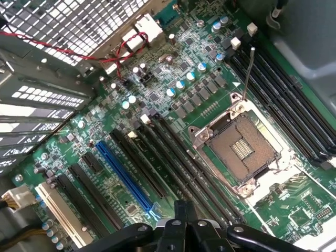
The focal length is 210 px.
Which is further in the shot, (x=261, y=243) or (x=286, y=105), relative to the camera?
(x=286, y=105)

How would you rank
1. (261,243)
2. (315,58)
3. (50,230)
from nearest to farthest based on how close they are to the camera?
1. (261,243)
2. (315,58)
3. (50,230)

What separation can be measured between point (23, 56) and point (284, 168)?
0.807 ft

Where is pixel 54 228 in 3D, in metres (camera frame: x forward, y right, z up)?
(0.236, -0.131, -0.115)

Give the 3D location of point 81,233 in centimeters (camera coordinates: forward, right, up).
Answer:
(22.4, -9.4, -11.6)

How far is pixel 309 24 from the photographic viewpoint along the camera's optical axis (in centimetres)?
16.1

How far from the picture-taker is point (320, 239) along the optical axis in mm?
162

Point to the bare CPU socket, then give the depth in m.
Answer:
(243,149), 0.216 m

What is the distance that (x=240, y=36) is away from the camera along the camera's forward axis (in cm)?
21.0

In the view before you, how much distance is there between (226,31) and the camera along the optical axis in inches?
8.53

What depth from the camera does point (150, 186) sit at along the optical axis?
220mm

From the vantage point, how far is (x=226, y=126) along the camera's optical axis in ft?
0.707

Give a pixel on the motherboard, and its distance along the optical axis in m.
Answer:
(173,105), 0.223 m

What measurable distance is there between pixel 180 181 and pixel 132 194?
0.172ft

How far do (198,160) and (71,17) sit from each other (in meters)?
0.169

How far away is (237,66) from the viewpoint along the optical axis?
21.2 cm

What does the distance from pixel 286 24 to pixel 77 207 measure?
27.7cm

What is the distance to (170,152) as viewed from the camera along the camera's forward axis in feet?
0.730
